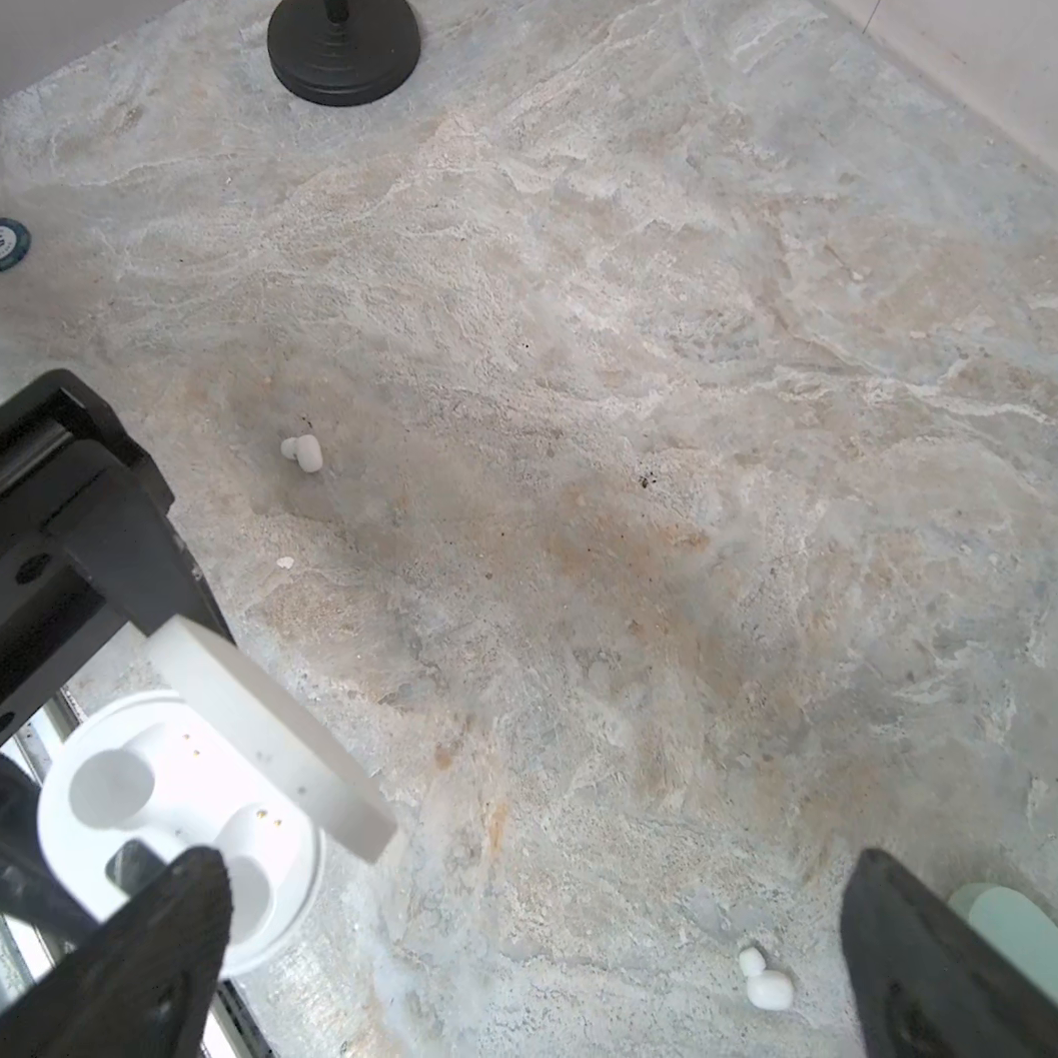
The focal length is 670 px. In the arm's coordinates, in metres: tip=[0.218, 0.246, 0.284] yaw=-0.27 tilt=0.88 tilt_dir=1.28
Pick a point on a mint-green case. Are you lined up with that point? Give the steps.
Mint-green case: pixel (1034, 939)
Where the gripper would land, going straight down: (514, 830)
Error right in the image ≈ 0.258 m
Error up in the image ≈ -0.043 m
Image right, in the arm's axes = (cos(yaw), sin(yaw)) = (cos(-0.27), sin(-0.27)) = (0.964, -0.267)
Image up, in the arm's axes = (-sin(yaw), cos(yaw)) = (0.267, 0.964)
Move = error right × image right + error up × image up = 0.258 × (0.964, -0.267) + (-0.043) × (0.267, 0.964) = (0.237, -0.110) m
Goal = tip + move = (0.218, 0.246) + (0.237, -0.110) = (0.455, 0.136) m
Distance to move = √(0.237² + (-0.110)²) = 0.261 m
Lined up (within 0.02 m)? 0.261 ≥ 0.02, so no
